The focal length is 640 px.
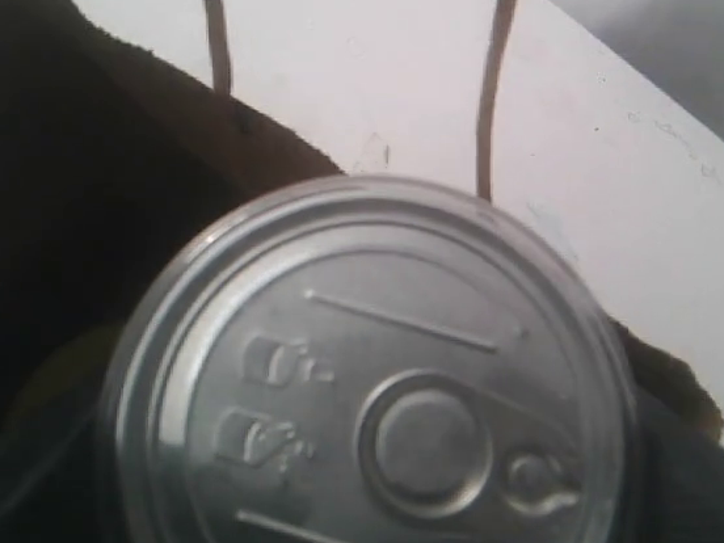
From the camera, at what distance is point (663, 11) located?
1.817 ft

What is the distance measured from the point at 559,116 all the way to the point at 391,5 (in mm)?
161

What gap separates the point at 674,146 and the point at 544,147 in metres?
0.107

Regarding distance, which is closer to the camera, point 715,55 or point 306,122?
point 306,122

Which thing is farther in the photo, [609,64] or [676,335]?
[609,64]

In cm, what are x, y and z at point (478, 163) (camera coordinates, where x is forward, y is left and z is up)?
(46.8, -8.5, 7.9)

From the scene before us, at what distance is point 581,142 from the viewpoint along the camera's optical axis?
48.3 cm

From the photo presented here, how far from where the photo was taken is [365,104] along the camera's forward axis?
47.7cm

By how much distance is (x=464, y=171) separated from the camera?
46.6 cm

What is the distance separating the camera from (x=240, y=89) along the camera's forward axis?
0.468m

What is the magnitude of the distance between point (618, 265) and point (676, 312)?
1.92 inches

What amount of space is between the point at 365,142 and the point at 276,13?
13.1 cm

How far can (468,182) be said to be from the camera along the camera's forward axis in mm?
463

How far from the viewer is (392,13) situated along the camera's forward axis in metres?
0.511

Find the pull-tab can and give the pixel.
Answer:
[377, 392]

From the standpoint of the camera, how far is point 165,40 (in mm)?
474

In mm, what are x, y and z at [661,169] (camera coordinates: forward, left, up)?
(485, -227, 77)
